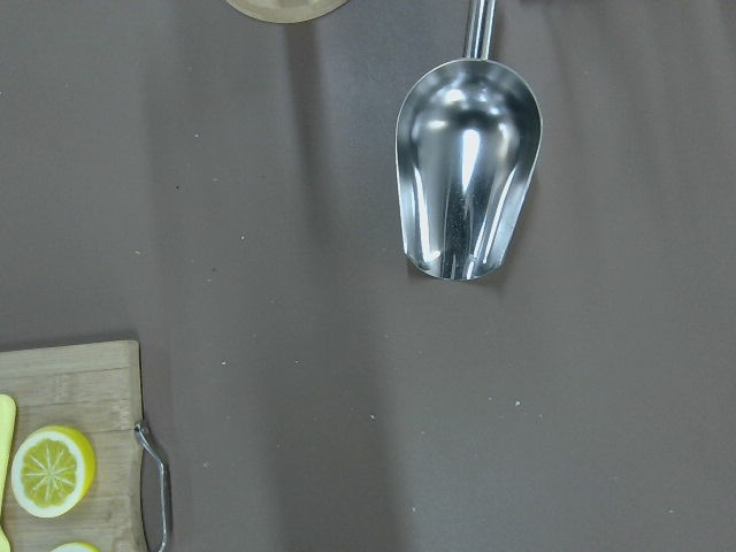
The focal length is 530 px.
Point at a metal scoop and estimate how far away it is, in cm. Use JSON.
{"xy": [468, 127], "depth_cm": 36.7}
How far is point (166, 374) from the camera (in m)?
0.402
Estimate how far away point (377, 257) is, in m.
0.394
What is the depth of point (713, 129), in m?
0.376
